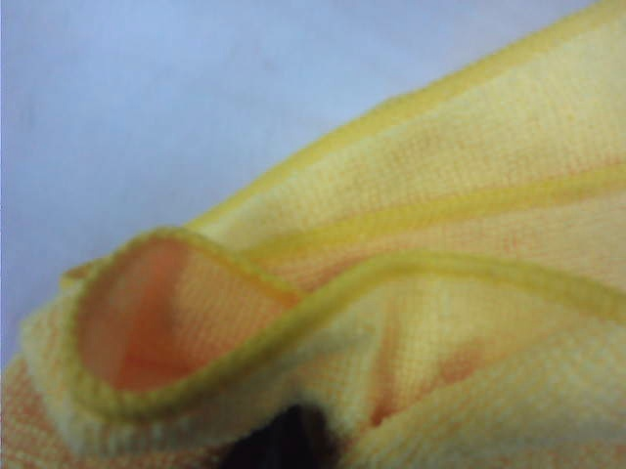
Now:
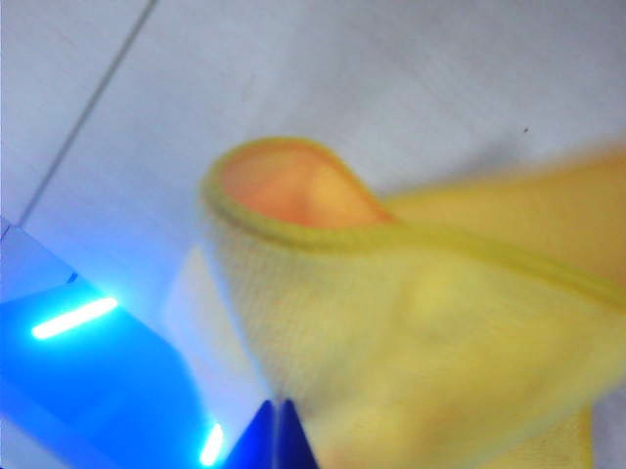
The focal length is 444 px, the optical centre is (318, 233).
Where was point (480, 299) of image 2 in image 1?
out of view
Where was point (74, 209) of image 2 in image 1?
out of view
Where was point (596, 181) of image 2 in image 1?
out of view
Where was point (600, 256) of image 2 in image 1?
out of view
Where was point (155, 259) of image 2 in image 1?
out of view
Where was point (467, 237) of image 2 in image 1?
out of view
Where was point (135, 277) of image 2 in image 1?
out of view
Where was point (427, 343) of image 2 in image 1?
out of view
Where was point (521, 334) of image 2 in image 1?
out of view
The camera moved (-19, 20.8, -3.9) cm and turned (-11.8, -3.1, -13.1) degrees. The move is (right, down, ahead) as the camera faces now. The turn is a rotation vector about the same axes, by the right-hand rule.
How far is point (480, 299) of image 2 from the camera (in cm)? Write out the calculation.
In image 1: out of view, so can't triangulate
Estimated depth ≈ 19.3 cm
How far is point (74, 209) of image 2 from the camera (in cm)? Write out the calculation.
In image 1: out of view, so can't triangulate
Estimated depth ≈ 22.3 cm
